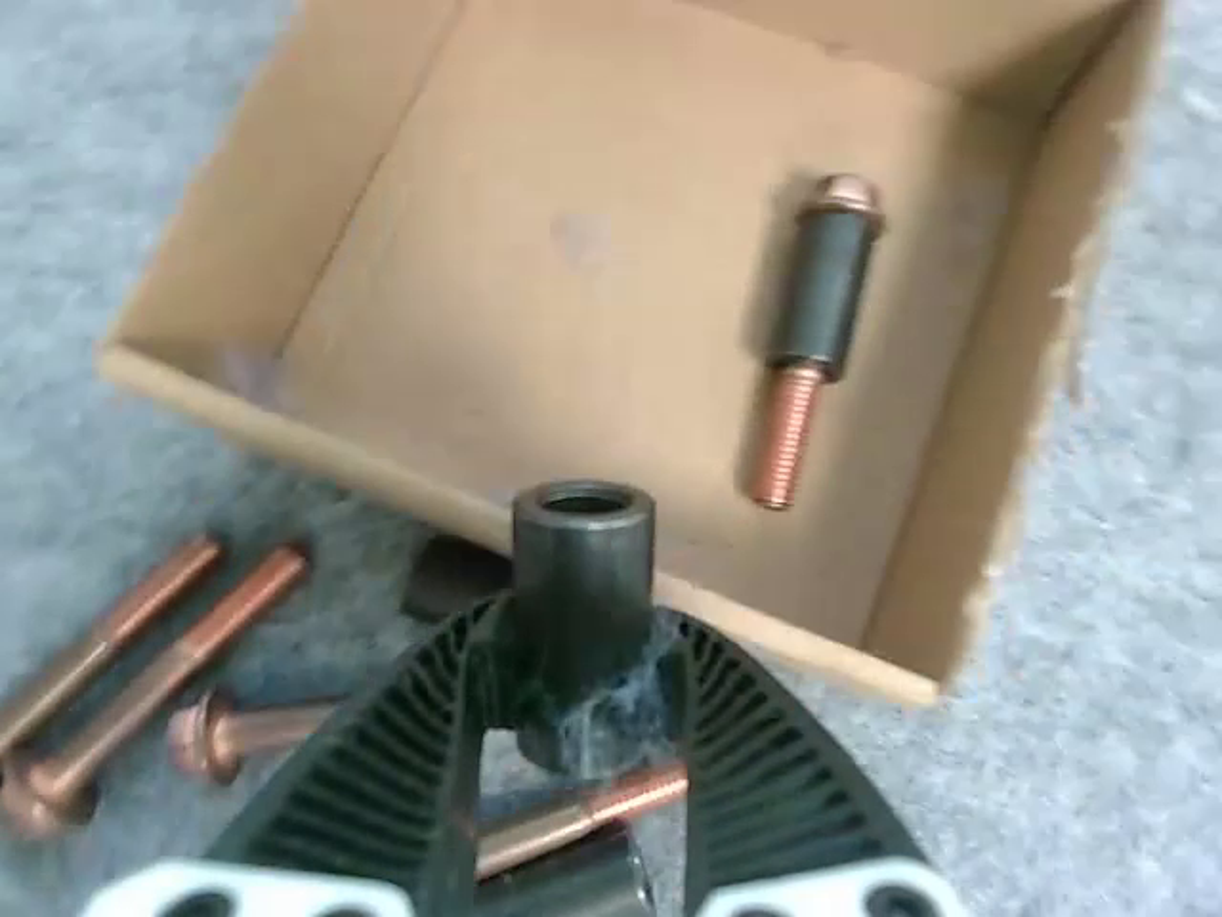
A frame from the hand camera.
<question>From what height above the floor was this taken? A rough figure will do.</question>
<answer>Approx. 193 millimeters</answer>
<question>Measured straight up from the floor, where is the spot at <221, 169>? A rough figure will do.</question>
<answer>Approx. 50 millimeters</answer>
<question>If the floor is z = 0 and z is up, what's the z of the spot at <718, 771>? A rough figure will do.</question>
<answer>Approx. 96 millimeters</answer>
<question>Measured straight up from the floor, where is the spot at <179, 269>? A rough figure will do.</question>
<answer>Approx. 46 millimeters</answer>
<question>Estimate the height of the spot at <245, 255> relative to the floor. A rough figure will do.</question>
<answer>Approx. 31 millimeters</answer>
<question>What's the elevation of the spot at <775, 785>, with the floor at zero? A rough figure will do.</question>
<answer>Approx. 98 millimeters</answer>
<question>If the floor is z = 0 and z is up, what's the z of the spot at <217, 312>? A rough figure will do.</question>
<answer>Approx. 31 millimeters</answer>
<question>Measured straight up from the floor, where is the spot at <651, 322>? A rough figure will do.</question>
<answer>Approx. 0 millimeters</answer>
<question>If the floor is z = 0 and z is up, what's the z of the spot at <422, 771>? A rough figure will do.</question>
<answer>Approx. 97 millimeters</answer>
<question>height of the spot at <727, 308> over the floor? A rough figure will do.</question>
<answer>Approx. 0 millimeters</answer>
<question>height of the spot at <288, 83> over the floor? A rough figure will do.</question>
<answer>Approx. 45 millimeters</answer>
